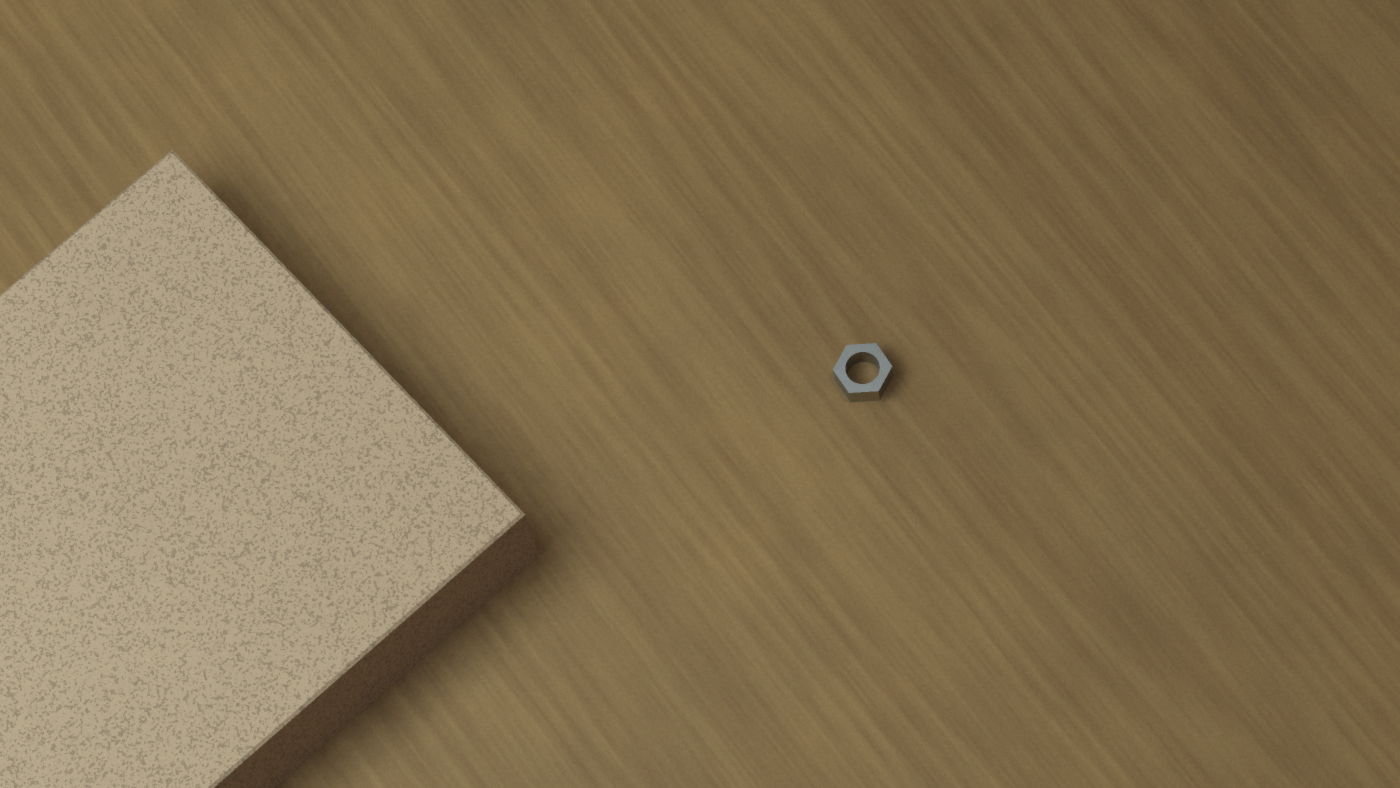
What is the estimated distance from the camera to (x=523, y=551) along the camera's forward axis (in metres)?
1.21

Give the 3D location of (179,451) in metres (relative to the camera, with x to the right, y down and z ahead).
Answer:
(-0.127, 0.014, 1.208)

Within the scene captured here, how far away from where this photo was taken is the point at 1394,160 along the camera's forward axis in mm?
1243

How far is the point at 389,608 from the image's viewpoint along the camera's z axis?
118.9cm

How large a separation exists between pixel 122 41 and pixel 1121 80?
259 millimetres

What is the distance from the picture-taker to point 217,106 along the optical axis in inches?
50.20

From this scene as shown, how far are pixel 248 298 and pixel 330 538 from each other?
67 mm

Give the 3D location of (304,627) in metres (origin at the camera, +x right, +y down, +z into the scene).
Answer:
(-0.095, 0.056, 1.189)

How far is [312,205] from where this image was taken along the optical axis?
4.144ft

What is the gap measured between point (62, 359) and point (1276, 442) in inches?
11.80

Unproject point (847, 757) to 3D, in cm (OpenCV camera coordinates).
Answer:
(3.6, 8.8, 119.9)

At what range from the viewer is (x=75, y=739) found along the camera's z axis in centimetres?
118.3

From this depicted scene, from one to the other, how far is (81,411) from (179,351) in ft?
0.09

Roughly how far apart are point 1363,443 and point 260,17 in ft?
1.00

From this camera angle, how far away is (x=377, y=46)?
127.8cm

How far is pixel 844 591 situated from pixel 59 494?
0.19 meters

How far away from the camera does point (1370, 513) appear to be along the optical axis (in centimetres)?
121.1

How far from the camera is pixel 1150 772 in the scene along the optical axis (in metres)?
1.19
